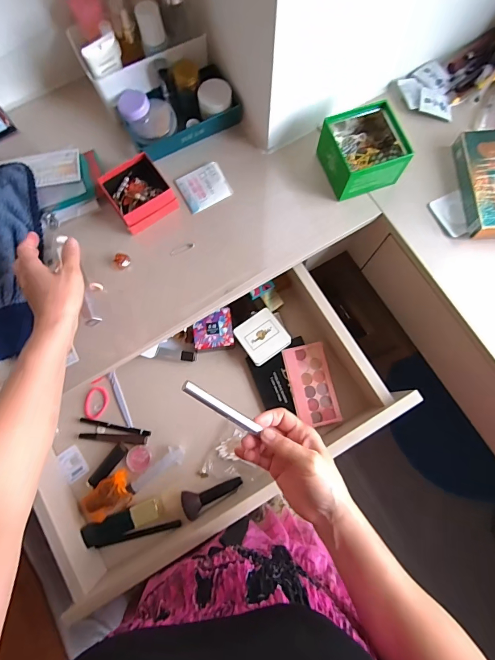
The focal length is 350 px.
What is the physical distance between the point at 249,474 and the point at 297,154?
0.548 meters

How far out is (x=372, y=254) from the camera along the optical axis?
26.51 inches

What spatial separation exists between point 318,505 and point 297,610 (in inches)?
3.60

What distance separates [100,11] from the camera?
531mm

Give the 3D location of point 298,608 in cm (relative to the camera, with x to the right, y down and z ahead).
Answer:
(4.1, 22.4, 28.5)

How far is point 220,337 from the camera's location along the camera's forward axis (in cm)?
61.5

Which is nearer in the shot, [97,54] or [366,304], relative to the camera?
[97,54]

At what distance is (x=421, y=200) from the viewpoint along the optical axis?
577mm

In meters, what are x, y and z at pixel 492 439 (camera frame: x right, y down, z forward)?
(0.431, 0.193, 0.622)

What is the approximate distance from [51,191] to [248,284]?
0.352m

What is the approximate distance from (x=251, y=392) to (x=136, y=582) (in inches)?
12.81

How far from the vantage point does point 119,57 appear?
21.12 inches

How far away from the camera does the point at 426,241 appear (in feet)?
1.875

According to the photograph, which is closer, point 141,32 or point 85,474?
point 141,32

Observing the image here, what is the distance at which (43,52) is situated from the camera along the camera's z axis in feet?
1.888

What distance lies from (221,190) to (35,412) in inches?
16.49

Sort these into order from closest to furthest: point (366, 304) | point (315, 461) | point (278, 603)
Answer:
point (278, 603), point (315, 461), point (366, 304)

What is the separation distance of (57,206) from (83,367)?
0.870ft

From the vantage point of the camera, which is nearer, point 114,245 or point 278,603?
point 278,603

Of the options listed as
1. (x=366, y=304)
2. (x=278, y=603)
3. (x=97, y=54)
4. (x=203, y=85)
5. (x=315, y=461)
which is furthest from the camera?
(x=366, y=304)

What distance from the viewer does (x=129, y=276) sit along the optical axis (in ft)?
1.821

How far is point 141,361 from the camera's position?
2.083 feet

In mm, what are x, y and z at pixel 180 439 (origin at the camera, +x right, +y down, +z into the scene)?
(-118, 192, 624)
